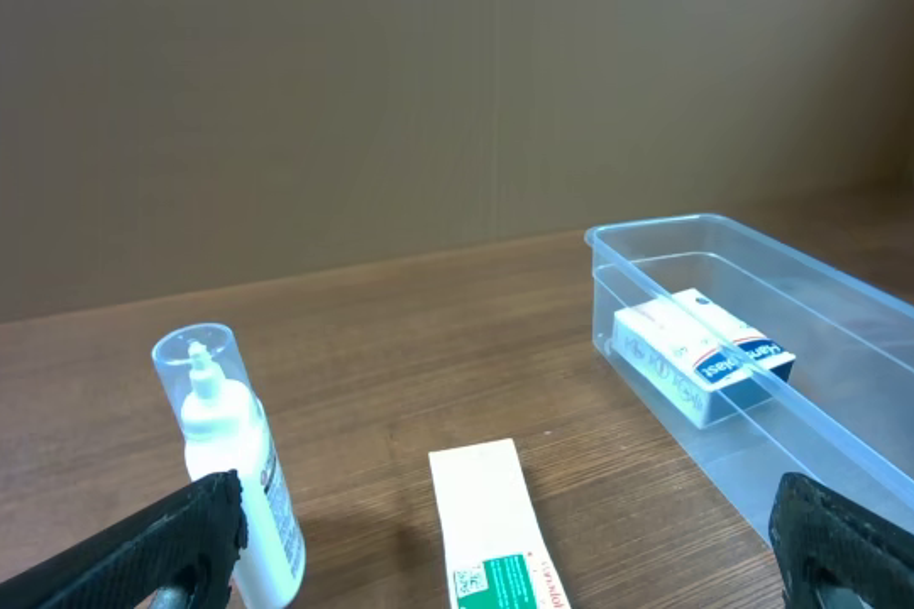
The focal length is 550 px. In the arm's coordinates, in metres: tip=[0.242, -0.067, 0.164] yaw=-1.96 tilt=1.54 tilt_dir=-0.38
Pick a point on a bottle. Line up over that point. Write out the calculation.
Bottle: at (195, 354)
Where the gripper would land: below the picture
Offset right in the picture: about -0.120 m
Offset up in the picture: about 0.106 m
Picture right, in the arm's axes = (cos(yaw), sin(yaw)) = (cos(-1.96), sin(-1.96)) = (-0.379, -0.925)
Picture up, in the arm's axes = (-sin(yaw), cos(yaw)) = (0.925, -0.379)
Move = offset right * picture right + offset up * picture up = -0.120 * (-0.379, -0.925) + 0.106 * (0.925, -0.379) = (0.144, 0.071) m
Target = tip + move = (0.242, -0.067) + (0.144, 0.071) = (0.386, 0.004) m
Distance to move = sqrt(0.144^2 + 0.071^2) = 0.161 m
Lined up to begin with (within 0.02 m)? 0.161 >= 0.02, so no
